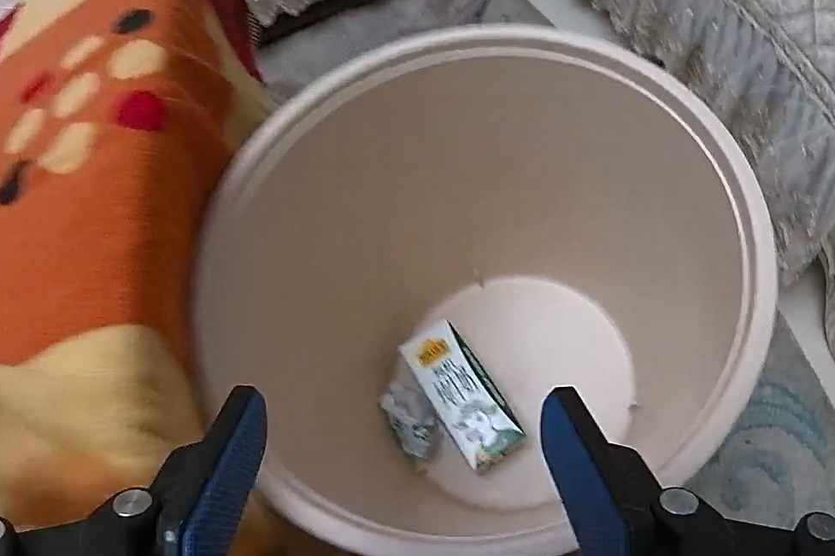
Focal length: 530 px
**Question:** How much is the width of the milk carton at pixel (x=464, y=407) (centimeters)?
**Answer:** Around 5 cm

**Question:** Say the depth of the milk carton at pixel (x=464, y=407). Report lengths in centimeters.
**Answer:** Around 39 cm

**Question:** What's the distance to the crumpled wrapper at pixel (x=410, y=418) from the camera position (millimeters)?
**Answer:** Around 401 mm

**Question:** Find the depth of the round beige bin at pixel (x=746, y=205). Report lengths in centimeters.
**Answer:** Around 18 cm

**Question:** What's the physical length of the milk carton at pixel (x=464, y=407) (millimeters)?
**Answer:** Around 117 mm

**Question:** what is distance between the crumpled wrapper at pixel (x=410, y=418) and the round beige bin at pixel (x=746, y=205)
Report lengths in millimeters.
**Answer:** Around 294 mm

